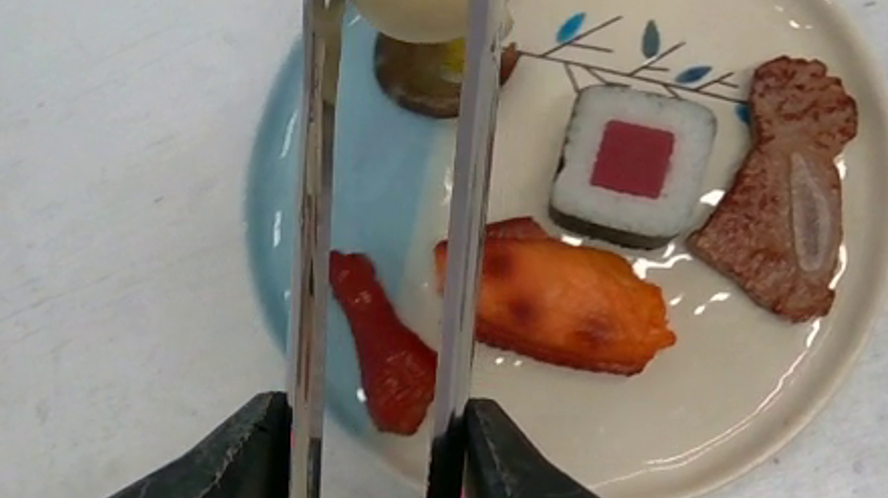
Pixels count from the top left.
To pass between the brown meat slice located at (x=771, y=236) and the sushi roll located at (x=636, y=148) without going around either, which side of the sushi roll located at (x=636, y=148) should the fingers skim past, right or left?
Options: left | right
right

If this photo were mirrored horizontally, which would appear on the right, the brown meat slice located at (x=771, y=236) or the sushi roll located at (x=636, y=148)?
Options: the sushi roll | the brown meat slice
the sushi roll

